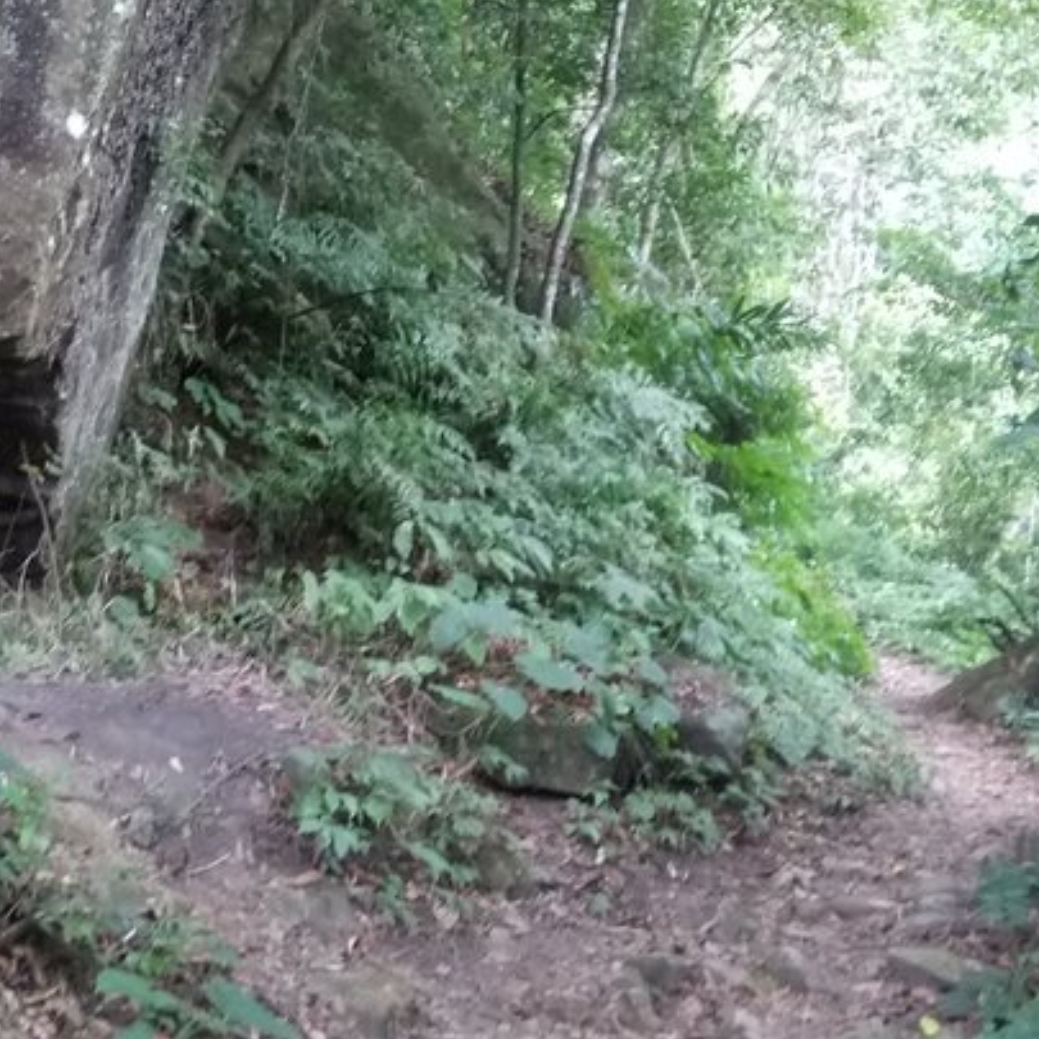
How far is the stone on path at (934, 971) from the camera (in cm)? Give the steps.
Edges: (886, 956), (982, 978)
Physical size ~ 29.3 cm
Size in the image = sqrt((982 - 886)**2 + (978 - 956)**2) = 98 px
Focal length ~ 1900 px
Depth = focal length * physical size / size in the image = 1900 * 29.3 / 98 = 568.1 cm
